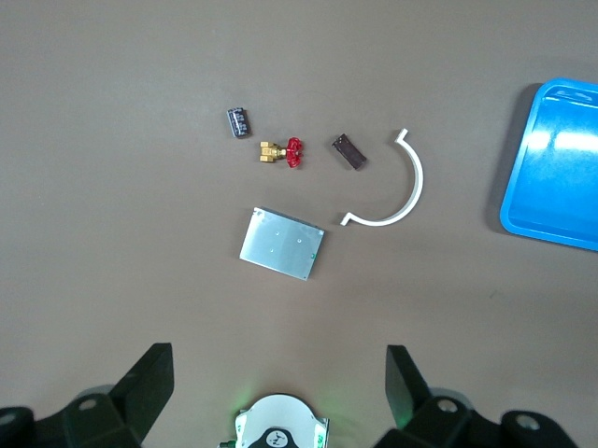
> how far is the spot at [403, 421] from the spot at [493, 207] in real life
Answer in a sentence.
I'd say 625 mm.
> Say the depth of the spot at [218, 101]. Answer in a sentence.
It's about 646 mm away.
> For this photo, is the spot at [391, 85] or the spot at [403, 421] closer to the camera? Answer in a sentence.
The spot at [403, 421] is in front.
